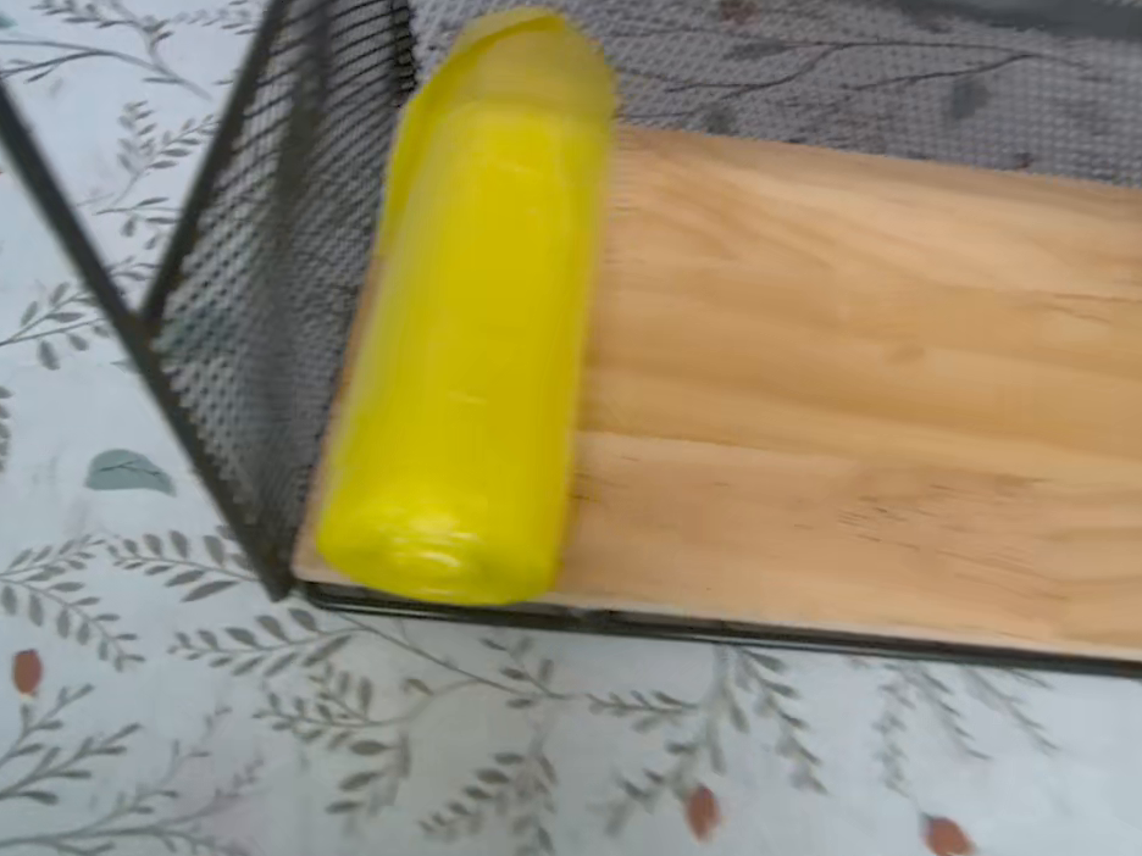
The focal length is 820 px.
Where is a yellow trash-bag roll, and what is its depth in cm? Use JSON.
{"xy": [450, 457], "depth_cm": 15.9}
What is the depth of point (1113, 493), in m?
0.207
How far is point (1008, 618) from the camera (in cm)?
18.8
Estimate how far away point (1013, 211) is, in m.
0.252
